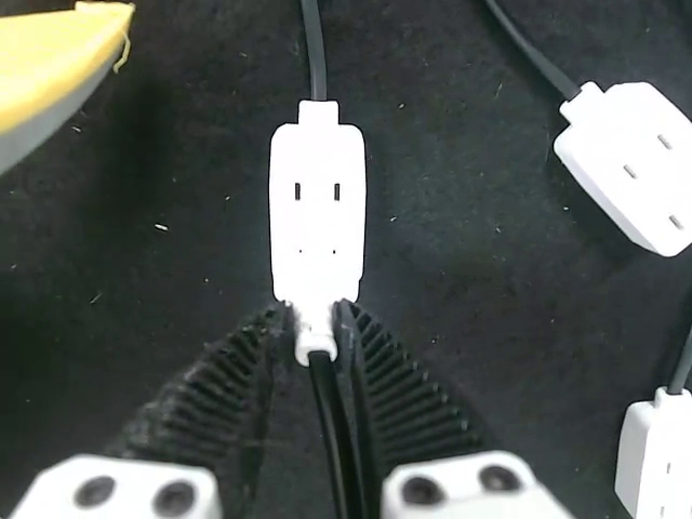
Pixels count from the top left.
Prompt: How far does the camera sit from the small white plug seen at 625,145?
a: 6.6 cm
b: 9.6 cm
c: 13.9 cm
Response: c

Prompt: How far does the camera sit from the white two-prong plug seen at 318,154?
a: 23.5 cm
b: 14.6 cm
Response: b

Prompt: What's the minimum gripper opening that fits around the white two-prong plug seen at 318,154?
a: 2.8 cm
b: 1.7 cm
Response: a

